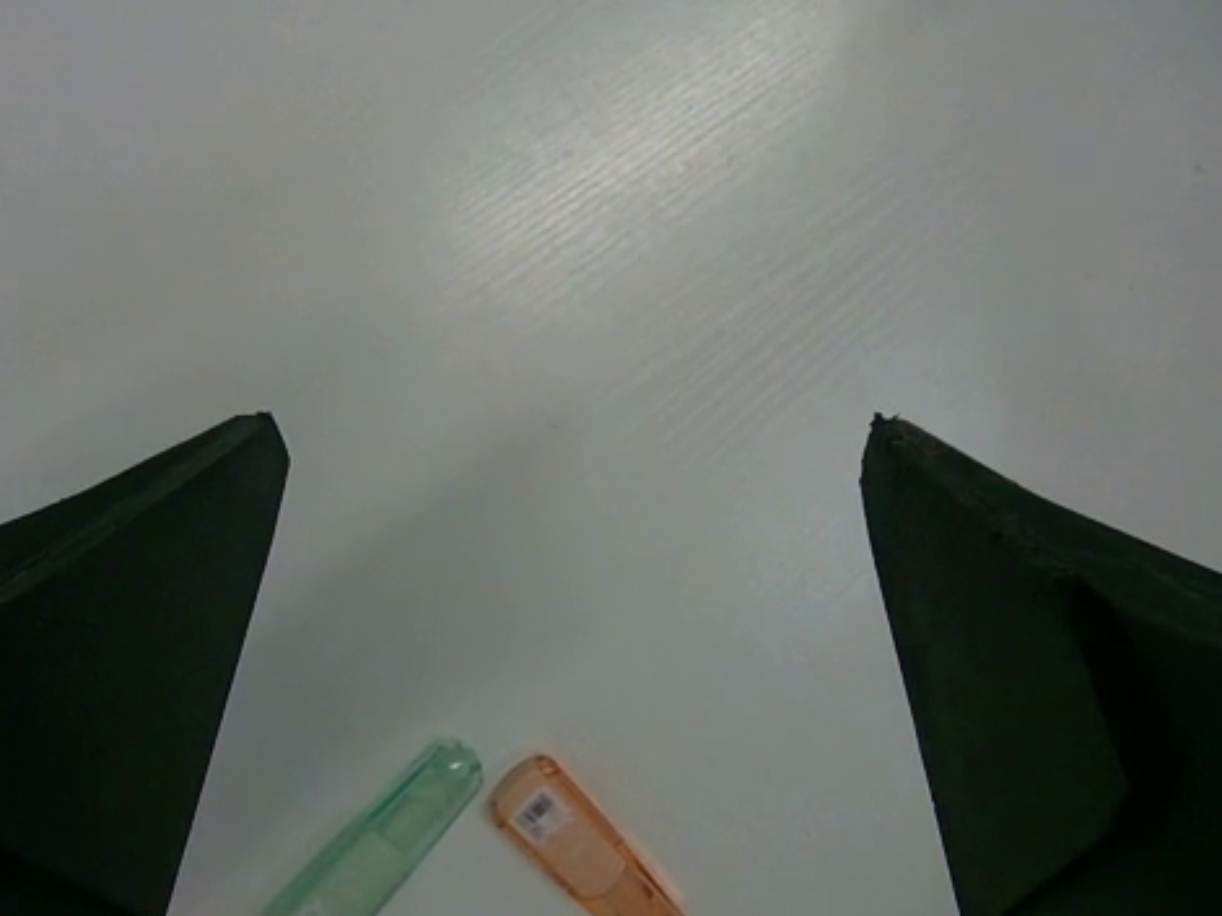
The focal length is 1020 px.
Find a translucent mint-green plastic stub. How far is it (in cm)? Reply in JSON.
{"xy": [359, 870], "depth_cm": 32.8}
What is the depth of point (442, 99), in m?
0.342
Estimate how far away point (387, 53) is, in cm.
33.9
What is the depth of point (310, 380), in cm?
33.4
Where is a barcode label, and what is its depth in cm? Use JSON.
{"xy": [543, 816], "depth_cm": 33.6}
